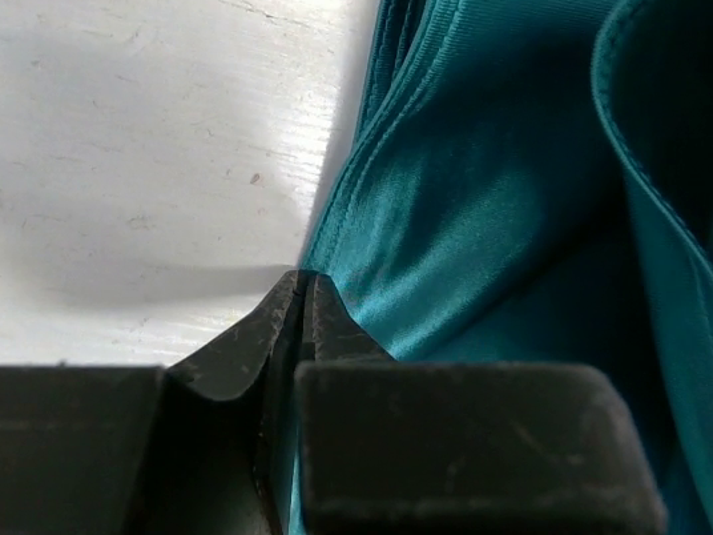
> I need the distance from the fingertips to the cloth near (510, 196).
6.1 centimetres
